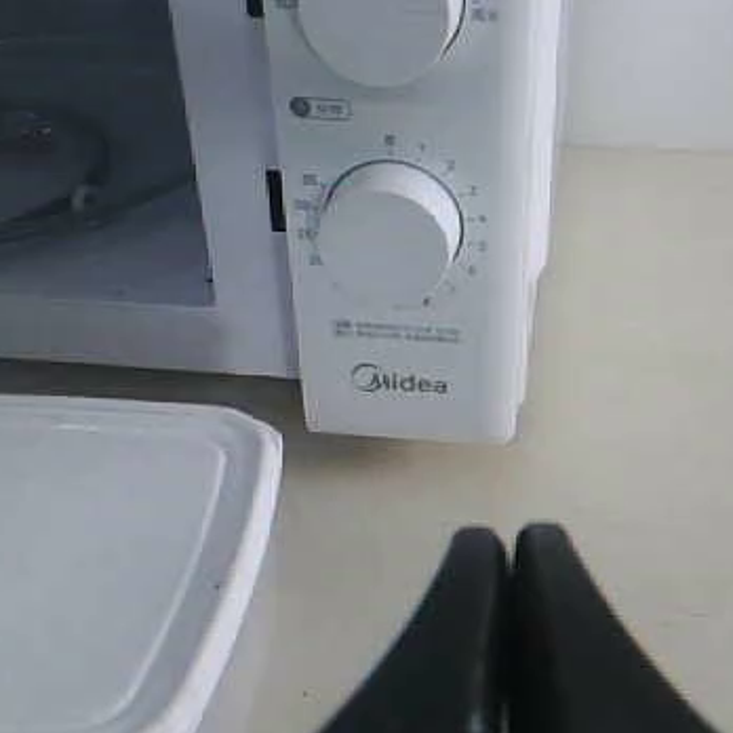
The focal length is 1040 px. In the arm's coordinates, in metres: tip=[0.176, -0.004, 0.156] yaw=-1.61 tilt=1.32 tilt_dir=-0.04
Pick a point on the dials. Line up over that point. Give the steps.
Dials: at (386, 228)
Where the gripper would land: below the image
Gap right in the image ≈ -0.039 m
Gap up in the image ≈ 0.203 m
Image right, in the arm's axes = (cos(yaw), sin(yaw)) = (cos(-1.61), sin(-1.61)) = (-0.039, -0.999)
Image up, in the arm's axes = (-sin(yaw), cos(yaw)) = (0.999, -0.039)
Move = gap right × image right + gap up × image up = -0.039 × (-0.039, -0.999) + 0.203 × (0.999, -0.039) = (0.204, 0.031) m
Target = tip + move = (0.176, -0.004) + (0.204, 0.031) = (0.380, 0.027) m
Length of the move = √(0.204² + 0.031²) = 0.206 m
Lined up before moving (within 0.02 m)? 0.206 ≥ 0.02, so no
